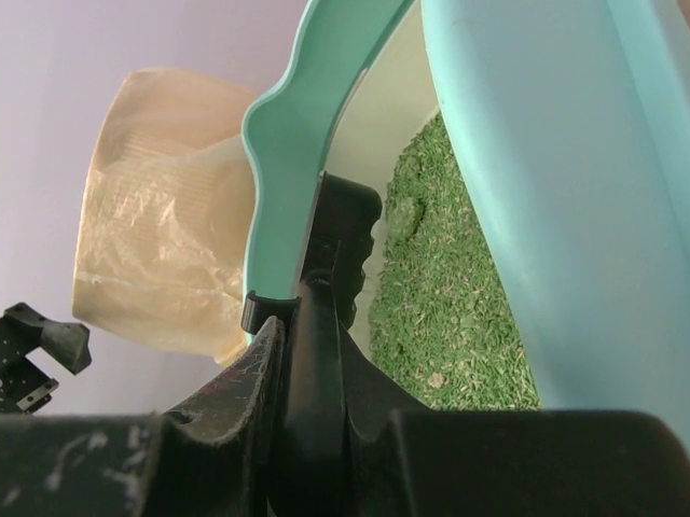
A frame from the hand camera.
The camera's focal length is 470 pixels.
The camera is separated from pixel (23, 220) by 75 centimetres.
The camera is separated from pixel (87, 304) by 45 centimetres.
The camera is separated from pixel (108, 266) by 42 centimetres.
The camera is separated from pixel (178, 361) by 89 centimetres.
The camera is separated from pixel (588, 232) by 14 centimetres.
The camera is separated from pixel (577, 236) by 13 centimetres.
